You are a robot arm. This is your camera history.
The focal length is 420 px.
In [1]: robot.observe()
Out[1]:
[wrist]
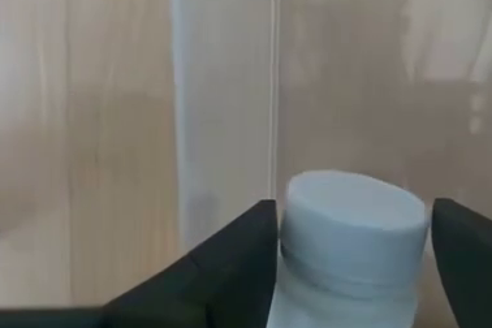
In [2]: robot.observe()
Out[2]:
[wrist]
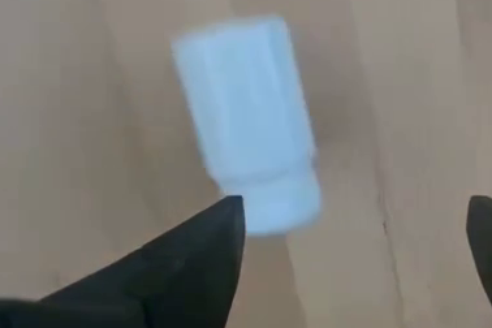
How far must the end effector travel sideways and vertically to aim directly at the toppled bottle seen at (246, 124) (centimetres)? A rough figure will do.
3 cm to the left, then 1 cm up
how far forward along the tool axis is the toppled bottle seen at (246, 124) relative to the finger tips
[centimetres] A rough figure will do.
about 5 cm
